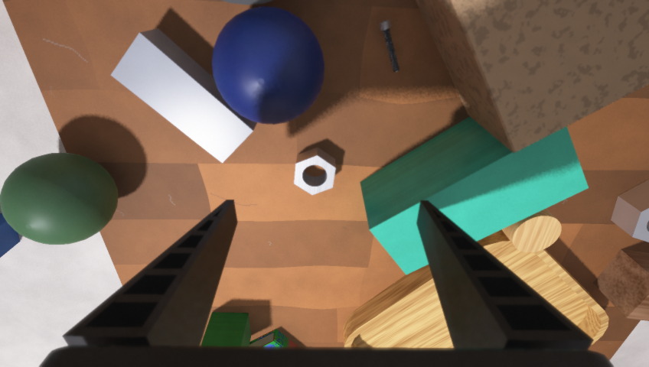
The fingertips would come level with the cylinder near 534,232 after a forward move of 2.7 centimetres.
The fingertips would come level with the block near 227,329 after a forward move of 4.0 centimetres.
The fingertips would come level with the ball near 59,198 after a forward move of 0.8 centimetres.
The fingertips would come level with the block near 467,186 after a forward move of 0.6 centimetres.
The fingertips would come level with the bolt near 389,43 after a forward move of 5.4 centimetres.
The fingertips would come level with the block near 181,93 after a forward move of 3.6 centimetres.
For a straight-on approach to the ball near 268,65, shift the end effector 2.5 centimetres to the left and 7.3 centimetres up.
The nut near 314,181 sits 5.4 centimetres from the gripper's fingertips.
